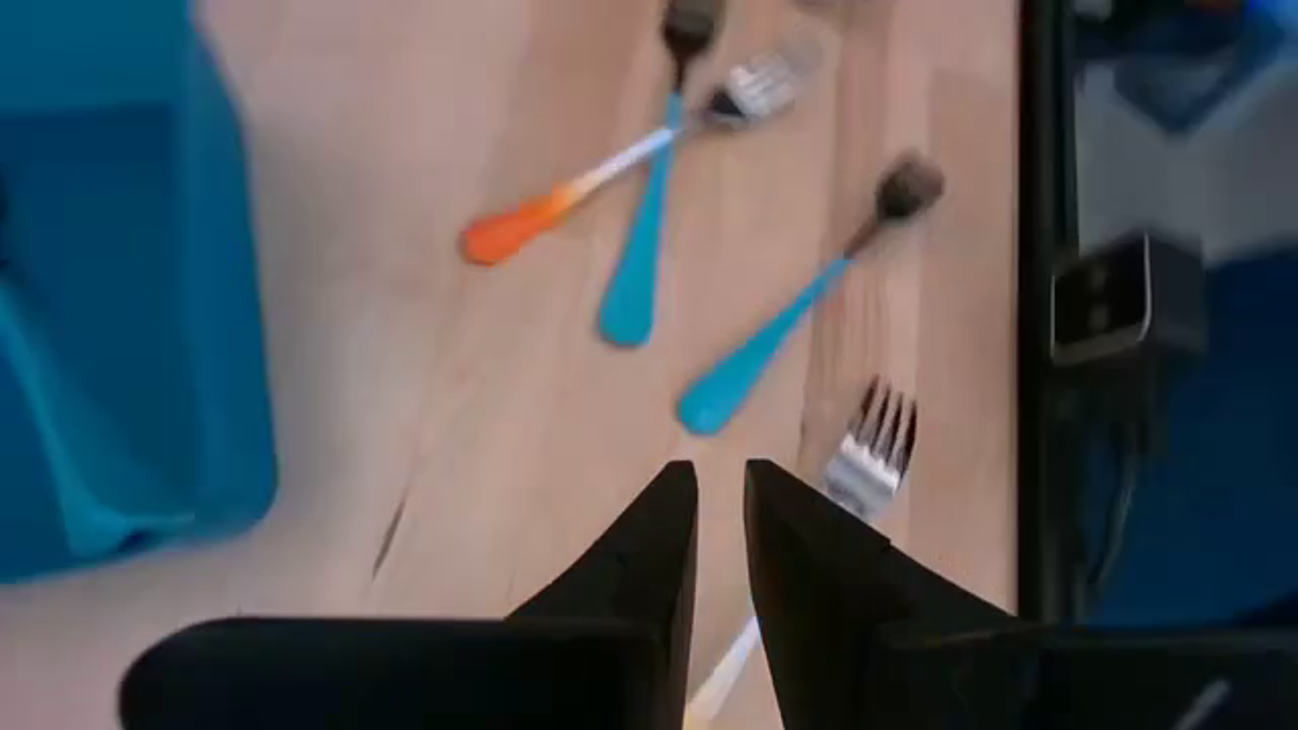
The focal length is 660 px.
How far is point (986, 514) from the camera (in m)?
0.262
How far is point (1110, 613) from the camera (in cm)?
25.6
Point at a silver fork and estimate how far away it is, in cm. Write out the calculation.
Location: (877, 447)
Opposite edges: (844, 436), (907, 467)
Apparent size = √((907 - 844)² + (467 - 436)²) = 70 px
Real size ≈ 2.5 cm
Distance = focal length × real size / apparent size = 660 × 2.5 / 70 = 23.6 cm
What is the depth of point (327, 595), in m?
0.211
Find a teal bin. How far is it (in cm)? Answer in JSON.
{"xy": [136, 447], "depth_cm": 21.1}
